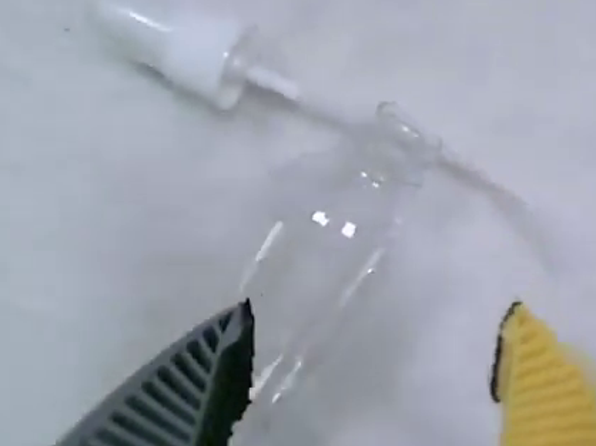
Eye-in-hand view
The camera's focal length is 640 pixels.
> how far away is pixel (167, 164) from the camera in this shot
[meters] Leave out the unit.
0.197
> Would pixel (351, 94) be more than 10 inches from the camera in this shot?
No.
